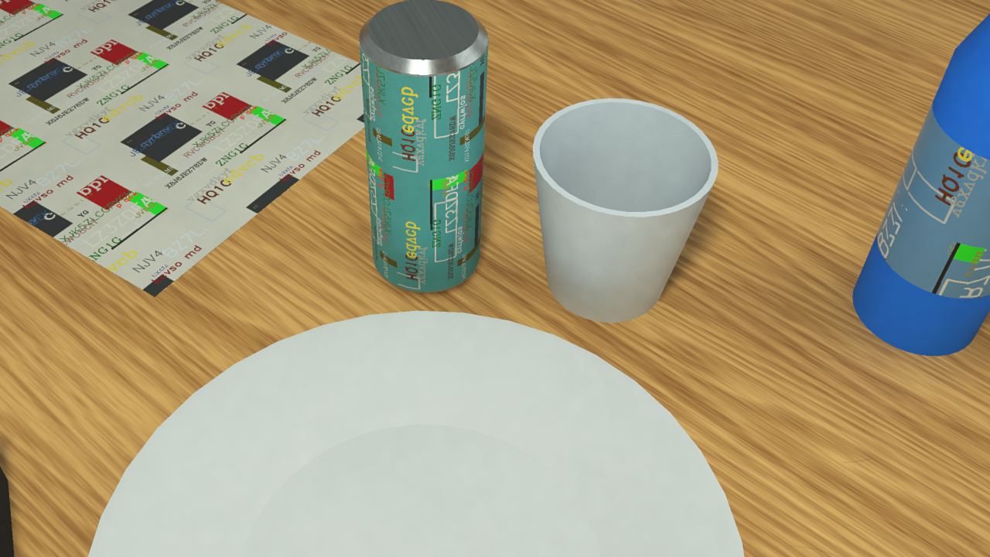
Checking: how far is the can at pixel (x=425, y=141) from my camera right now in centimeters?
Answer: 43
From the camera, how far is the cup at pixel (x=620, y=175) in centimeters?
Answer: 51
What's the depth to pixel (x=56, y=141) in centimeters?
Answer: 57
